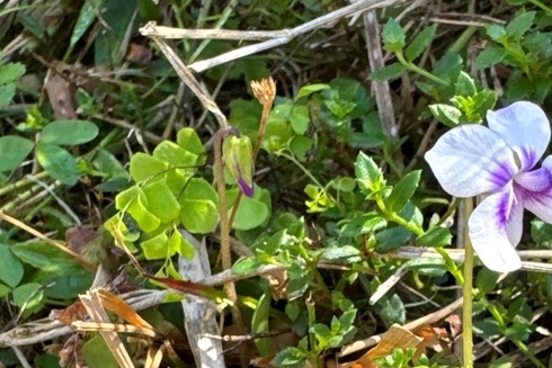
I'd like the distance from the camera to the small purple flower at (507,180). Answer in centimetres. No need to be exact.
roughly 15 cm
